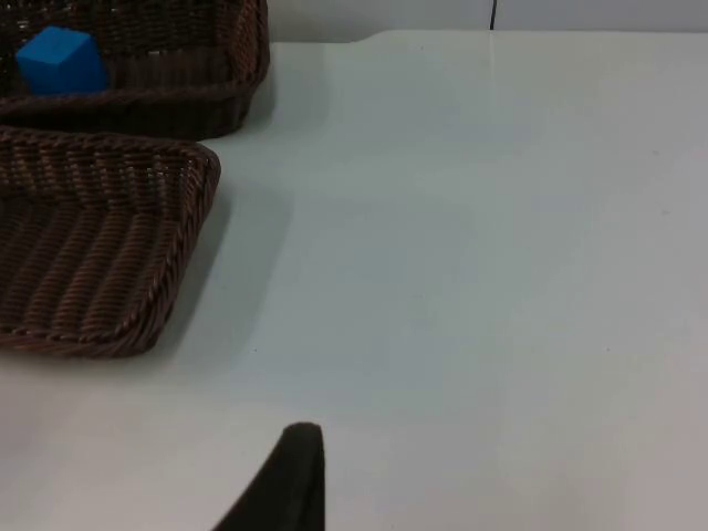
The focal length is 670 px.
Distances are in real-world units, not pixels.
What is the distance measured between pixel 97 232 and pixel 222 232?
0.10m

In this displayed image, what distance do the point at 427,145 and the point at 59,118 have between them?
0.31 metres

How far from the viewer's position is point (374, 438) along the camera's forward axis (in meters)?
0.42

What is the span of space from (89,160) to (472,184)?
0.31m

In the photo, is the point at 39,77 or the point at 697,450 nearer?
the point at 697,450

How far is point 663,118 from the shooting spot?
0.62m

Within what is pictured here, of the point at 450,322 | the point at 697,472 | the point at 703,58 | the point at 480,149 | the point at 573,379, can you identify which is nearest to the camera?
the point at 697,472

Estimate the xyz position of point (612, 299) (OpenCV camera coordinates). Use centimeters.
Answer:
(18.7, 1.1, 48.7)

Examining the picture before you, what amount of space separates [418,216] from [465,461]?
0.705 ft

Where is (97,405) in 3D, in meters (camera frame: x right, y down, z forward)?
(-0.168, 0.080, 0.448)

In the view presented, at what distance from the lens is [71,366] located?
46.8cm

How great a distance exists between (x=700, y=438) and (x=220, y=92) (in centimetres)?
43.3

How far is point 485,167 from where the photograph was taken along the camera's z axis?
1.920 feet

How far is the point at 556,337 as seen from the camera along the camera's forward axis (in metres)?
0.47

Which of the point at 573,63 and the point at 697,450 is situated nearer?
the point at 697,450

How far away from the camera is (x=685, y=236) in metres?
0.53

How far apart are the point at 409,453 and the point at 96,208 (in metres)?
0.32

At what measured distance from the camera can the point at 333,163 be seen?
596mm

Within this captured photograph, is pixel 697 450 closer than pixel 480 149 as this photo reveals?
Yes

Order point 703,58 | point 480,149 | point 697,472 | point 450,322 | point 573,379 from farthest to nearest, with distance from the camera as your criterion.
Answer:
1. point 703,58
2. point 480,149
3. point 450,322
4. point 573,379
5. point 697,472

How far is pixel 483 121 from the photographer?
62.6 centimetres

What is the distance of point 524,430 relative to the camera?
42.3 cm

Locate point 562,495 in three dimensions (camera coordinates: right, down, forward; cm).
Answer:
(12.2, 12.3, 39.6)
